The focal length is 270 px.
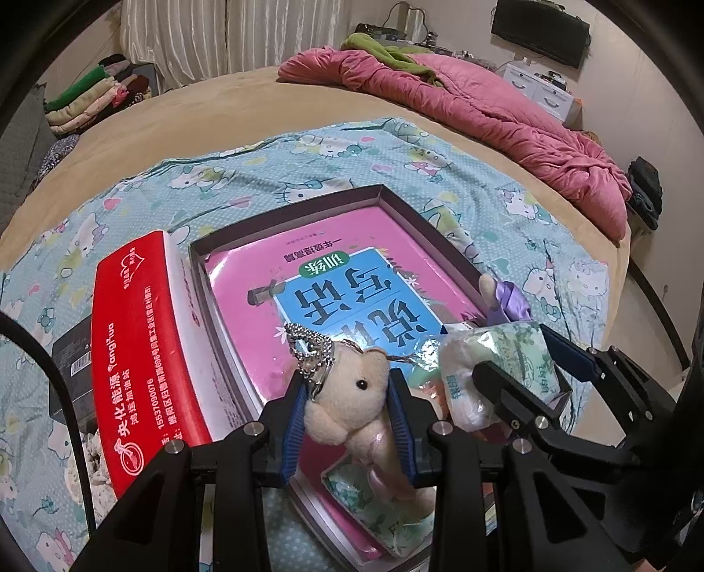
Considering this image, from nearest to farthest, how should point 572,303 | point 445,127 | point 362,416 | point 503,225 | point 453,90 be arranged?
point 362,416, point 572,303, point 503,225, point 445,127, point 453,90

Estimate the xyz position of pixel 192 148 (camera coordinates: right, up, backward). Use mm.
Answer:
(-309, 315, -399)

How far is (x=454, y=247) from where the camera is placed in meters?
0.249

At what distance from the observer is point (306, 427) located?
105 millimetres

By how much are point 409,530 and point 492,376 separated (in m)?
0.099

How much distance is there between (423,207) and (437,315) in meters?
0.160

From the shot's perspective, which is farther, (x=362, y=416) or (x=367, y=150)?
(x=367, y=150)

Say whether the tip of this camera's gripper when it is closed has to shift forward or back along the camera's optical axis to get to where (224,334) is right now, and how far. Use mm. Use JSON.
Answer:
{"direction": "forward", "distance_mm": 70}

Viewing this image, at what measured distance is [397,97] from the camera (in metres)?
0.618

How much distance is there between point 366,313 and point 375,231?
0.350ft

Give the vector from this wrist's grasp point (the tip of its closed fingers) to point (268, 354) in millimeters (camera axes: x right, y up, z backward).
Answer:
(-61, -1, -68)

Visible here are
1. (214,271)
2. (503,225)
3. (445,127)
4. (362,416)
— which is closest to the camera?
(362,416)

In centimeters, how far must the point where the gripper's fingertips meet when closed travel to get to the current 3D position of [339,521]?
10.5

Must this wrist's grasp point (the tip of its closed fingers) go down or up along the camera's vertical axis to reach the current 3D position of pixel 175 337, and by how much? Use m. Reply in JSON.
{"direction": "up", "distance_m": 0.020}

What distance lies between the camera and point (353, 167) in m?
0.378

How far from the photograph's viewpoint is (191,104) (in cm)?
61.5

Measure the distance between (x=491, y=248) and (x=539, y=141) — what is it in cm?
47.6

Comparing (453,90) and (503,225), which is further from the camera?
(453,90)

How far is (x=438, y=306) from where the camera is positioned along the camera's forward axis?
0.792ft

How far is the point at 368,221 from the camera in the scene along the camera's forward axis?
0.293m

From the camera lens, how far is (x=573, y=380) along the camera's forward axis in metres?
0.216

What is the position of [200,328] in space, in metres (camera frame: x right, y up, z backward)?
(-0.097, -0.013, -0.158)

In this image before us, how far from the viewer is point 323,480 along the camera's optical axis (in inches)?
5.25

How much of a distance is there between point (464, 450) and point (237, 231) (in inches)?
9.94

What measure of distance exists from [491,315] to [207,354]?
0.187 m

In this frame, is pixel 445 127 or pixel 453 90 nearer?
pixel 445 127

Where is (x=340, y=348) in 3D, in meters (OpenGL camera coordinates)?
(-0.004, -0.017, -0.114)
